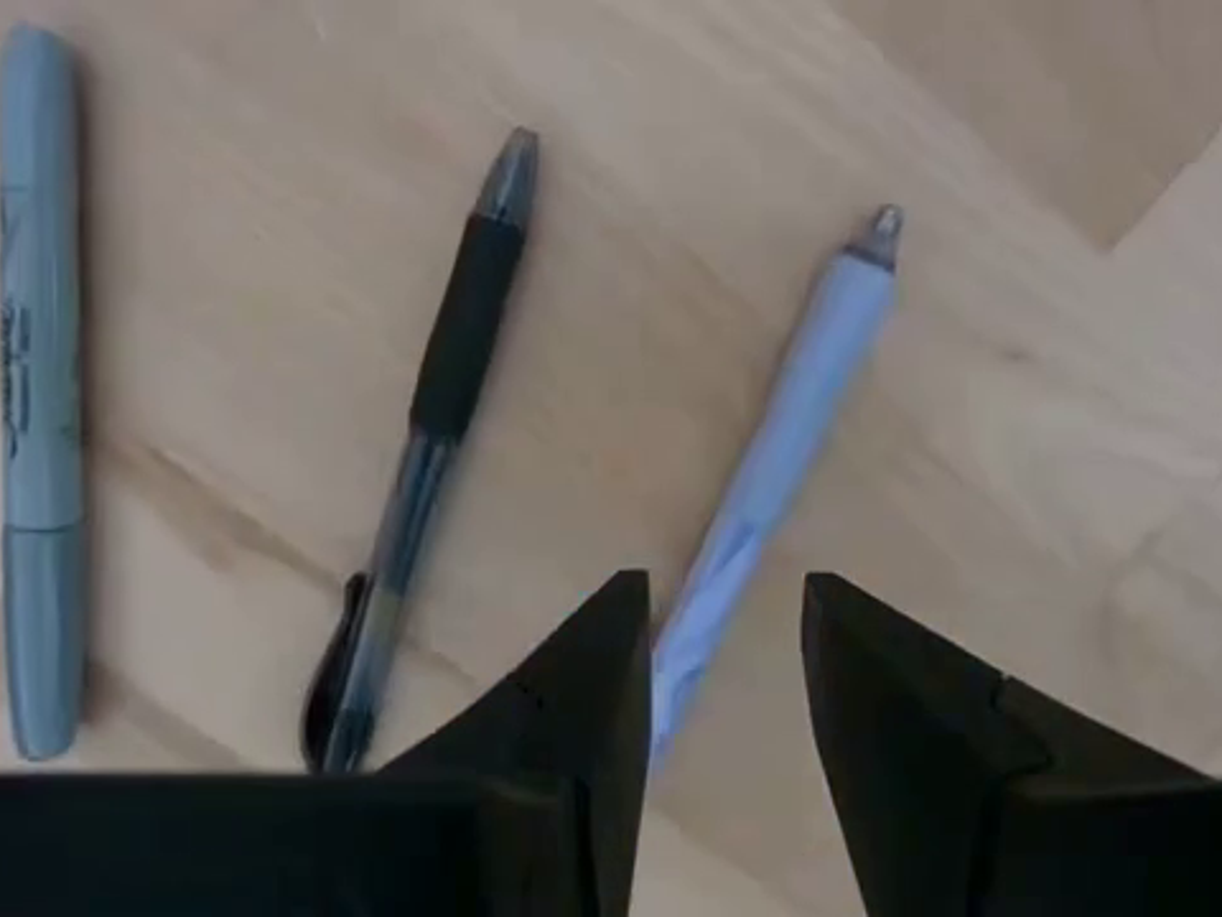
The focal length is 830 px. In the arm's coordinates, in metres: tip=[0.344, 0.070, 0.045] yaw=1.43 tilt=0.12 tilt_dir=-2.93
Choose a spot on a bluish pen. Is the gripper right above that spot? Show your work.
Bluish pen: pixel (772, 459)
Where the gripper would land: (709, 491)
Error right in the picture ≈ 0.012 m
Error up in the picture ≈ 0.007 m
Picture right, in the arm's axes = (cos(yaw), sin(yaw)) = (cos(1.43), sin(1.43)) = (0.140, 0.990)
Picture up, in the arm's axes = (-sin(yaw), cos(yaw)) = (-0.990, 0.140)
Move = error right * picture right + error up * picture up = 0.012 * (0.140, 0.990) + 0.007 * (-0.990, 0.140) = (-0.005, 0.013) m
Goal = tip + move = (0.344, 0.070) + (-0.005, 0.013) = (0.339, 0.083) m
Distance to move = sqrt((-0.005)^2 + 0.013^2) = 0.014 m
Lined up (within 0.02 m)? 0.014 < 0.02, so yes
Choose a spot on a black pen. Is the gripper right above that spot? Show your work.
Black pen: pixel (423, 459)
Where the gripper would land: (709, 491)
Error right in the picture ≈ -0.053 m
Error up in the picture ≈ 0.007 m
Picture right, in the arm's axes = (cos(yaw), sin(yaw)) = (cos(1.43), sin(1.43)) = (0.140, 0.990)
Picture up, in the arm's axes = (-sin(yaw), cos(yaw)) = (-0.990, 0.140)
Move = error right * picture right + error up * picture up = -0.053 * (0.140, 0.990) + 0.007 * (-0.990, 0.140) = (-0.014, -0.051) m
Goal = tip + move = (0.344, 0.070) + (-0.014, -0.051) = (0.330, 0.019) m
Distance to move = sqrt((-0.014)^2 + (-0.051)^2) = 0.053 m
Lined up (within 0.02 m)? 0.053 >= 0.02, so no
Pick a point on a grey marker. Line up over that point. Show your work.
Grey marker: pixel (36, 383)
Where the gripper would land: (709, 491)
Error right in the picture ≈ -0.123 m
Error up in the picture ≈ 0.021 m
Picture right, in the arm's axes = (cos(yaw), sin(yaw)) = (cos(1.43), sin(1.43)) = (0.140, 0.990)
Picture up, in the arm's axes = (-sin(yaw), cos(yaw)) = (-0.990, 0.140)
Move = error right * picture right + error up * picture up = -0.123 * (0.140, 0.990) + 0.021 * (-0.990, 0.140) = (-0.038, -0.119) m
Goal = tip + move = (0.344, 0.070) + (-0.038, -0.119) = (0.306, -0.049) m
Distance to move = sqrt((-0.038)^2 + (-0.119)^2) = 0.125 m
Lined up before moving (within 0.02 m)? 0.125 >= 0.02, so no
